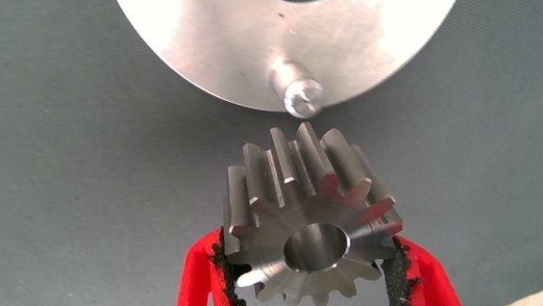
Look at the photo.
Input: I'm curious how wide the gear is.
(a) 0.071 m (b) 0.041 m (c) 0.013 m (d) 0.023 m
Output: b
